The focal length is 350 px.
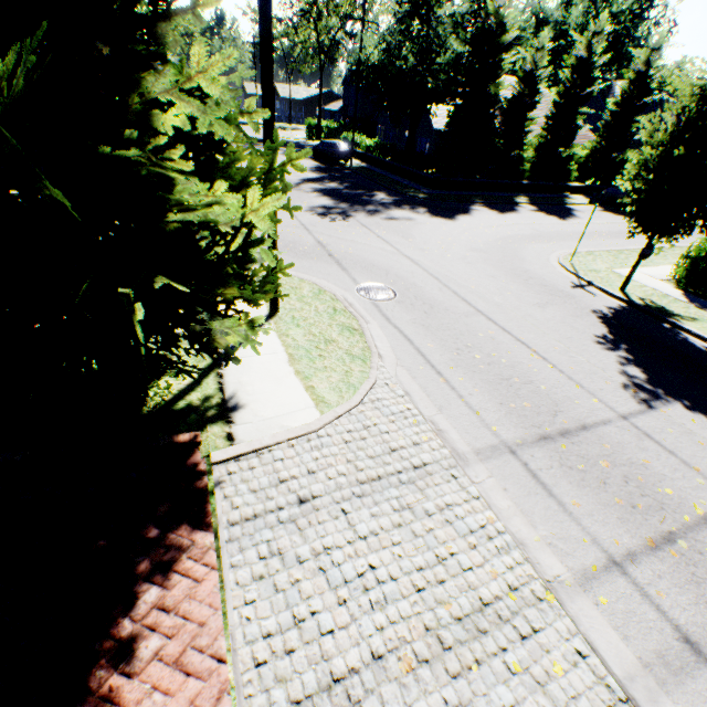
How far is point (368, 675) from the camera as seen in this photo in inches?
124

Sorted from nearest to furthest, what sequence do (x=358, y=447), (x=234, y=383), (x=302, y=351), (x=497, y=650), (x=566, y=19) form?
(x=497, y=650) < (x=358, y=447) < (x=234, y=383) < (x=302, y=351) < (x=566, y=19)

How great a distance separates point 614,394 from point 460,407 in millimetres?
3413

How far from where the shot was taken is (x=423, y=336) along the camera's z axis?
818 centimetres

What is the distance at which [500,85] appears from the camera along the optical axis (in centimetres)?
2330

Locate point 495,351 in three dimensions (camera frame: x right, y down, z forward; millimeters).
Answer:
(3187, -37, 7938)

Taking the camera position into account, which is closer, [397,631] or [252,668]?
[252,668]

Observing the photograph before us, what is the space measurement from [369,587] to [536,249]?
1533 cm

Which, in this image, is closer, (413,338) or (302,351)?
(302,351)

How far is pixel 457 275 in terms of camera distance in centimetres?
1159

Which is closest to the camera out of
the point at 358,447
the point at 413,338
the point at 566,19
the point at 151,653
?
the point at 151,653

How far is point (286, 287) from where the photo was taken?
9.38 m

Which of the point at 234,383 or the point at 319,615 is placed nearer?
the point at 319,615

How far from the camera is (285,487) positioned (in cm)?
462

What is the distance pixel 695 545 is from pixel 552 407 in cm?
258

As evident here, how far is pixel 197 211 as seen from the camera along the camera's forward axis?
3.42m

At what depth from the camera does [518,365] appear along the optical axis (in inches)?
299

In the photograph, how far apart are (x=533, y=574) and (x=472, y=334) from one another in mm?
5440

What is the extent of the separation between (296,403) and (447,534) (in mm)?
2925

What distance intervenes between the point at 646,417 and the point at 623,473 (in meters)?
1.90

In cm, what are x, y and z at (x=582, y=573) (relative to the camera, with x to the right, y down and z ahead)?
(266, 255, 410)

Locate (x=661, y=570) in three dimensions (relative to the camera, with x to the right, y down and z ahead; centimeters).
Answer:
(368, 260, 423)

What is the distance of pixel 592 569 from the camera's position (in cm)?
414
